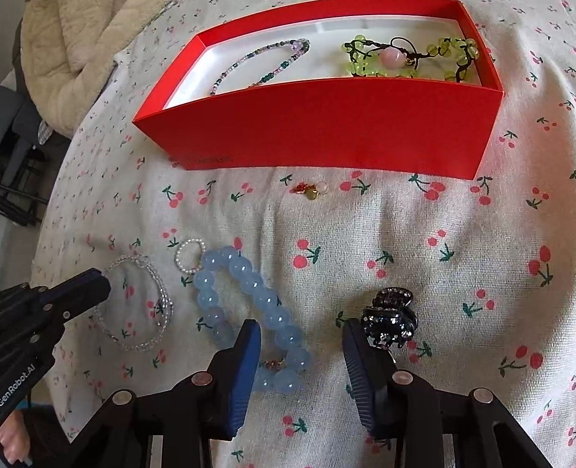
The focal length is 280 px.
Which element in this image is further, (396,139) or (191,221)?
(191,221)

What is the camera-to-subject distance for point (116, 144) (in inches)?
9.74

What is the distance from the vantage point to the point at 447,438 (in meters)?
0.070

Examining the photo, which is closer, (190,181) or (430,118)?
(430,118)

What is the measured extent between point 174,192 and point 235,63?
96mm

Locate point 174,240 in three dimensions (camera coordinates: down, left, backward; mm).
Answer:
(3, 72, -165)

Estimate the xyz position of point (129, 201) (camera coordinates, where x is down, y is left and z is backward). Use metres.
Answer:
(-0.028, 0.125, -0.191)

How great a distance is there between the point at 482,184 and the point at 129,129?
0.305 metres

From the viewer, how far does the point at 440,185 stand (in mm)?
114

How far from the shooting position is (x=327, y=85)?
8.7 centimetres

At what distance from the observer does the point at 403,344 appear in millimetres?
98

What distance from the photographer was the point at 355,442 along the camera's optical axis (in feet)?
0.301

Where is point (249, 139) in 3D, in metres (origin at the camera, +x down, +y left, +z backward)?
(-0.048, 0.019, -0.131)

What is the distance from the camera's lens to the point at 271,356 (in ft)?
0.393

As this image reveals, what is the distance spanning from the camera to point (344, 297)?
0.381 feet

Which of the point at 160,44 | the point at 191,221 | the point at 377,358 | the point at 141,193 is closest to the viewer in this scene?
the point at 377,358

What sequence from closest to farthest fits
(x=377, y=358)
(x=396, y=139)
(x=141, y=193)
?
(x=377, y=358) → (x=396, y=139) → (x=141, y=193)

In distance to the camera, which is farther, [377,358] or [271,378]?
[271,378]

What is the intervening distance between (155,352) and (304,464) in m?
0.106

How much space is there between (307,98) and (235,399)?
0.105 meters

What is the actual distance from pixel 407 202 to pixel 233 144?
0.092m

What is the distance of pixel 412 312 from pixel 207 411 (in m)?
0.084

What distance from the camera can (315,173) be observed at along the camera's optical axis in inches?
5.51
